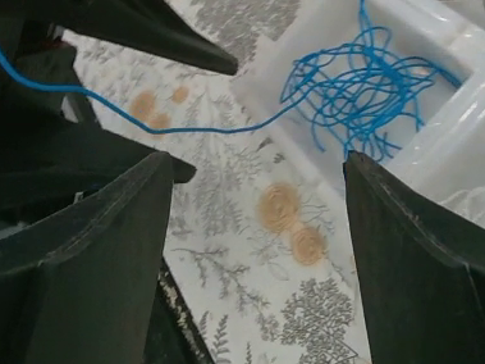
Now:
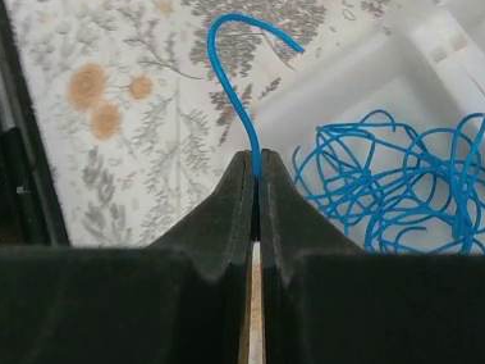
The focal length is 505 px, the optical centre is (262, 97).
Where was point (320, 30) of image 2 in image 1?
[298, 13]
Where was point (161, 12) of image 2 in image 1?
hidden
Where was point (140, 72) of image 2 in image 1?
[178, 84]
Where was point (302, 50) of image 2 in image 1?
[287, 28]
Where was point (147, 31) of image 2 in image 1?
hidden
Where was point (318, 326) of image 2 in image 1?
on the gripper
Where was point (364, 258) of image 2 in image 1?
on the gripper
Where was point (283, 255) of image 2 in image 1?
on the gripper
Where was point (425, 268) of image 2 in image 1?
on the gripper
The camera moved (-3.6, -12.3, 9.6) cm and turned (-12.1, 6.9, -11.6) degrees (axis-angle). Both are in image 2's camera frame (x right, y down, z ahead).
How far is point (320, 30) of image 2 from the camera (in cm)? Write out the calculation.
Same point in image 1: (298, 13)
Lens distortion: small
Corrected for the turn = (298, 13) rotated by (12.1, -6.9, 11.6) degrees = (266, -98)
Disparity in y = -98 - 30 = -128 px
Pixels from centre = -98 - 97 = -195 px
Depth = (focal length × move down - pixels from centre × move ahead) / disparity = (505 × (-12.3) - (-195) × 9.6) / (-128) = (-6211.5 - (-1872)) / (-128) = -4339.5 / (-128) = 33.9 cm
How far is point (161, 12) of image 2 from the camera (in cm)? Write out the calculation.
Same point in image 1: hidden, so can't triangulate
Estimated depth ≈ 40.4 cm
